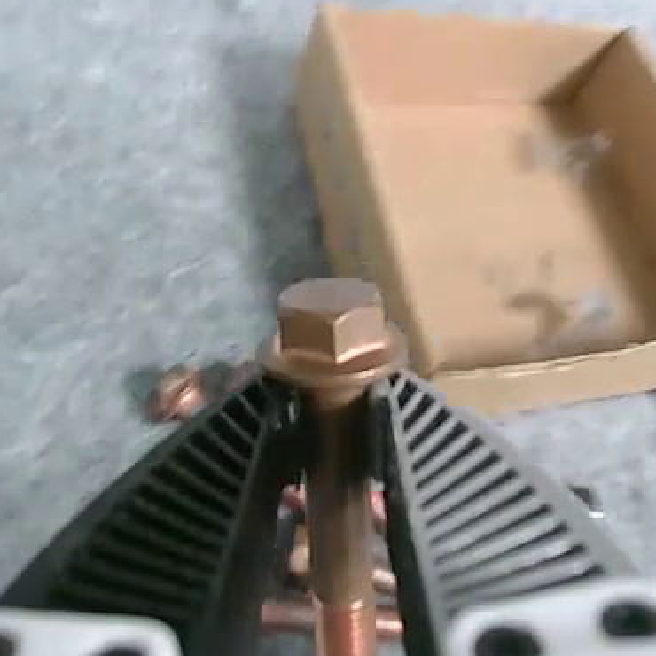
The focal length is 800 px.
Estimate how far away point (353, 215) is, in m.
0.287
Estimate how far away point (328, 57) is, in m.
0.311
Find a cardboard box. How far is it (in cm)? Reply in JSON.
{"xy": [516, 179], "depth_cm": 36.4}
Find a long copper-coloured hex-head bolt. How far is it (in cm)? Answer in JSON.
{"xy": [335, 344], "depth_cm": 11.5}
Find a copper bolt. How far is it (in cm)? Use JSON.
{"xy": [178, 396], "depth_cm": 25.1}
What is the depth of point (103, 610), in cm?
8.2
